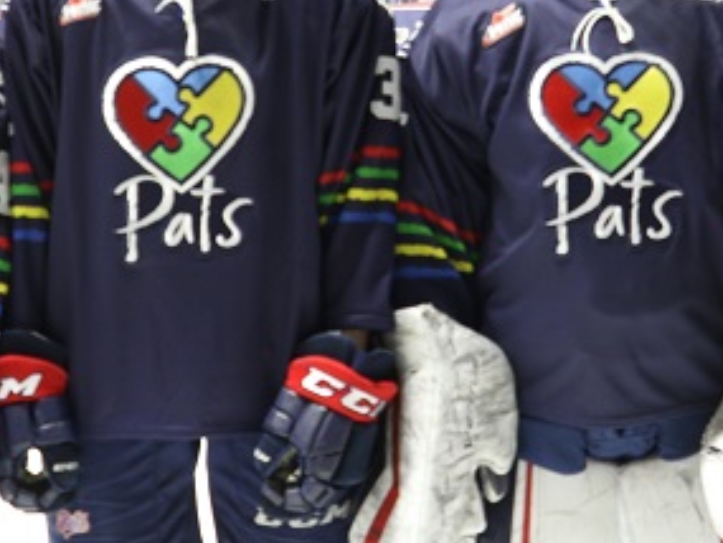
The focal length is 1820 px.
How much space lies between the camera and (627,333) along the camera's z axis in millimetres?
2339

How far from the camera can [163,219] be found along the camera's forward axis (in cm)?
240

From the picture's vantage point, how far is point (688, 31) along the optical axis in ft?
7.68

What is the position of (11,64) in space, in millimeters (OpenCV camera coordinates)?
(-467, -277, 2446)

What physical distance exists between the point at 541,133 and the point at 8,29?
73cm

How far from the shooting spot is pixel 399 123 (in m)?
2.45

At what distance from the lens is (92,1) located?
7.90ft

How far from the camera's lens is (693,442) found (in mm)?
2391

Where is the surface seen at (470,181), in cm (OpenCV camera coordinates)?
(15, -12, 243)

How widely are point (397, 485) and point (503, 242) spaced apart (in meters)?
0.35

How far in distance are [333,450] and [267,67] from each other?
509 mm

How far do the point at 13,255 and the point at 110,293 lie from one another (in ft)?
0.46

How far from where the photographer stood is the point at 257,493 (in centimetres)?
250

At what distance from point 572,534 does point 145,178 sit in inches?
28.5

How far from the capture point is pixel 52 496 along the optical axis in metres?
2.43

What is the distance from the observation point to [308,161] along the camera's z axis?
7.95ft

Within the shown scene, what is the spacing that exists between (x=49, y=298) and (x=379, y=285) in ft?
1.45

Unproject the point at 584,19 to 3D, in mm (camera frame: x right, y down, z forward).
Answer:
(289, -327, 2340)
